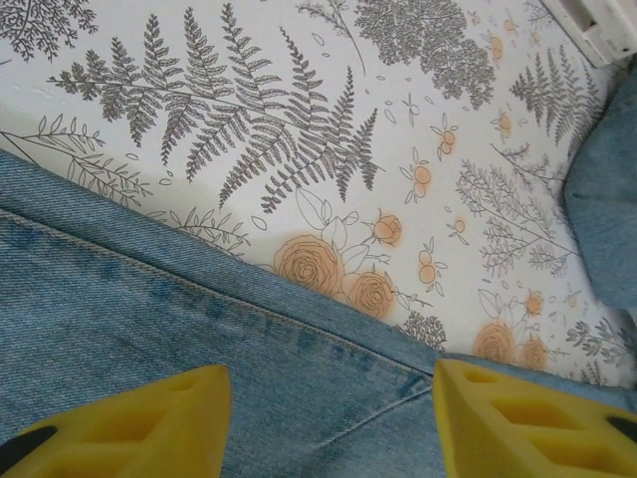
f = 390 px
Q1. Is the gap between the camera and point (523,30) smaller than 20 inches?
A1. yes

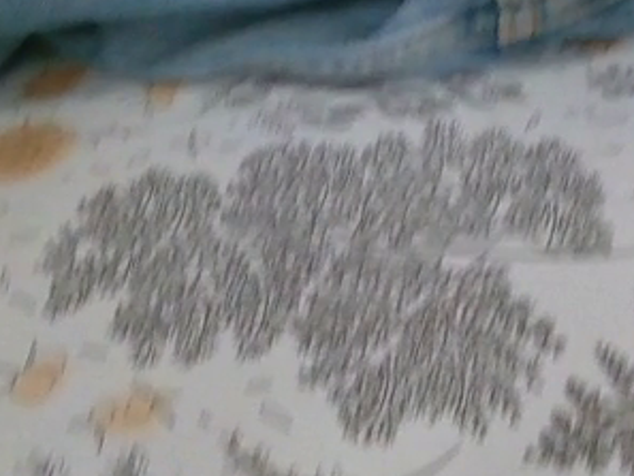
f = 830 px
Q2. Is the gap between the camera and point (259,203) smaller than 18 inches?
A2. yes

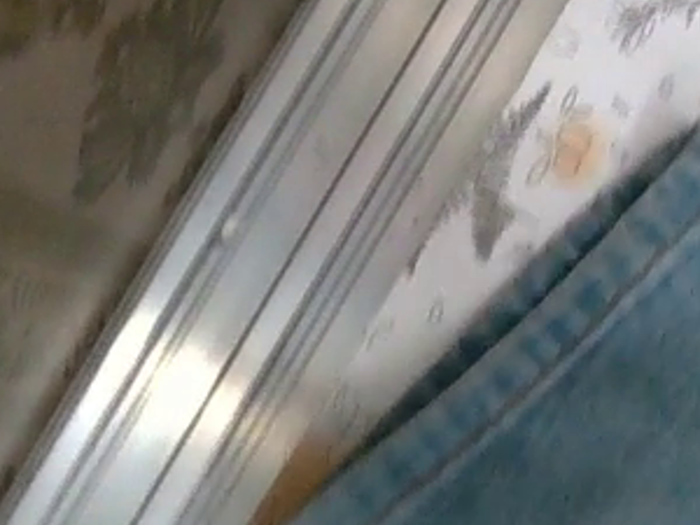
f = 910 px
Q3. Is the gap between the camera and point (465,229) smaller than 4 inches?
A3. no

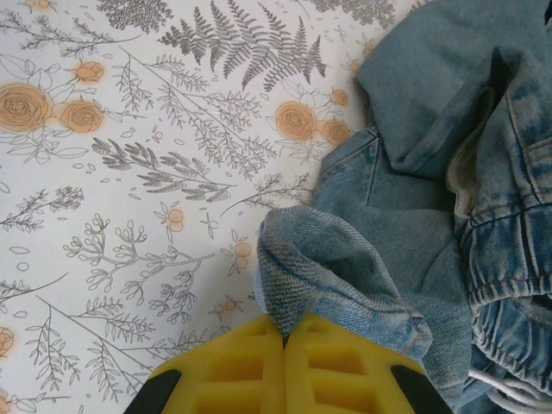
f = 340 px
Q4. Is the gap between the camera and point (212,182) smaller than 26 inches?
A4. yes

